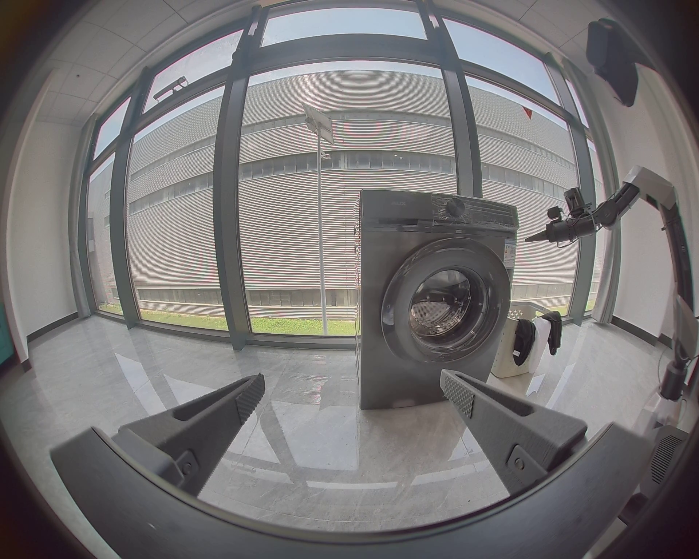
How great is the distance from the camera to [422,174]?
101.4cm

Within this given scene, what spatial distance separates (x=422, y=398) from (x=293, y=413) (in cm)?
54.1

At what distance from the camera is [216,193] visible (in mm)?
906

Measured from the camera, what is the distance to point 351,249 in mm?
1115

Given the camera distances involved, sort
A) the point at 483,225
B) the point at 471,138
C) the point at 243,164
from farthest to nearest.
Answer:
the point at 243,164
the point at 471,138
the point at 483,225

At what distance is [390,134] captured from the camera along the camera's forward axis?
0.96m

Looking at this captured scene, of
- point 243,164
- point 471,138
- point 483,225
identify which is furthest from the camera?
point 243,164

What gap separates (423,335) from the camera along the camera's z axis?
68.7cm

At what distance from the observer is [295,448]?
0.52m

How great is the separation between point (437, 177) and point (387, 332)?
1.00 m

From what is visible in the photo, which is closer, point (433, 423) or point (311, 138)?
point (433, 423)

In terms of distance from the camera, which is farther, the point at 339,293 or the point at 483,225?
the point at 339,293

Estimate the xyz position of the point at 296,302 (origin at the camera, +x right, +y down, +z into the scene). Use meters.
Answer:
(-0.351, 0.152, 1.229)

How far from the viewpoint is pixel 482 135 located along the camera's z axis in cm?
89.7

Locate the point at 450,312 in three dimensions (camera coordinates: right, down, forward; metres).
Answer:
(0.393, 0.125, 0.670)

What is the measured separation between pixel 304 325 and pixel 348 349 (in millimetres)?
339

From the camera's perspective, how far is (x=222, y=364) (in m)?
0.95

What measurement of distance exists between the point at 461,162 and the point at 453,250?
828mm

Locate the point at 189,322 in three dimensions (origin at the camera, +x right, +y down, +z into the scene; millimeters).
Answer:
(-1328, 360, 1258)

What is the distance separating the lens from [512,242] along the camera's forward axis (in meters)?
0.55

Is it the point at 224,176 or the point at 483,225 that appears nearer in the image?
the point at 483,225

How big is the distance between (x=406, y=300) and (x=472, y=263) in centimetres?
24.3

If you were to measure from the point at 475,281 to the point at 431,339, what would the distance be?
10.49 inches
